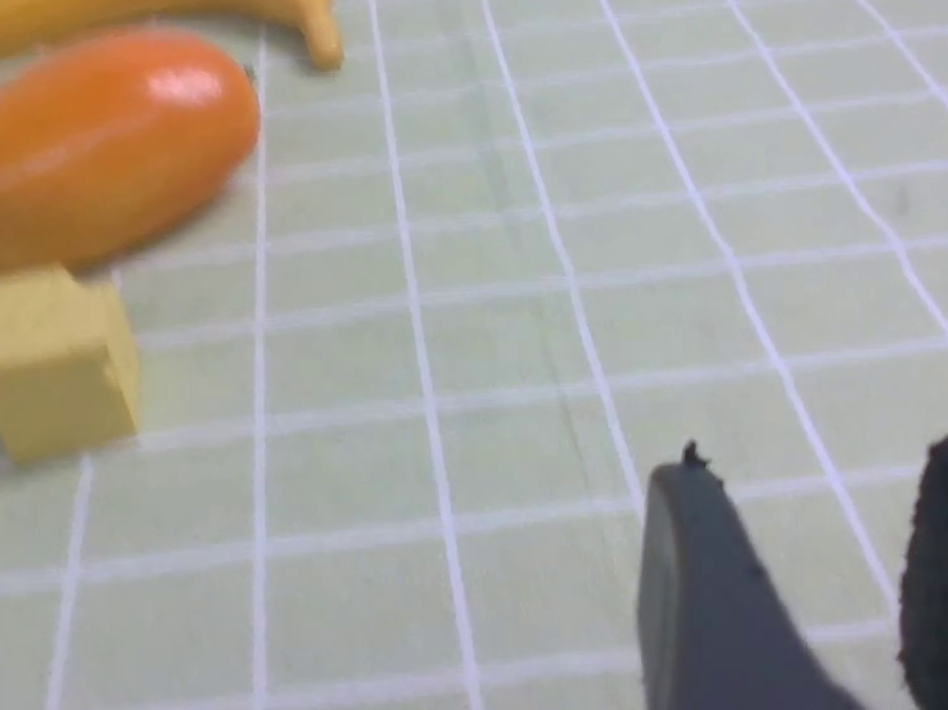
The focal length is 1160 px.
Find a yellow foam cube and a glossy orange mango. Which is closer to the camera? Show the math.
Yellow foam cube: at (55, 355), depth ≈ 30.8 cm
Glossy orange mango: at (61, 172), depth ≈ 36.5 cm
Compare the depths: 30.8 < 36.5
Closer to the camera: yellow foam cube
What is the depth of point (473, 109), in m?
0.434
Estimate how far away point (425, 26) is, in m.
0.485
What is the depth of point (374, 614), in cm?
27.6
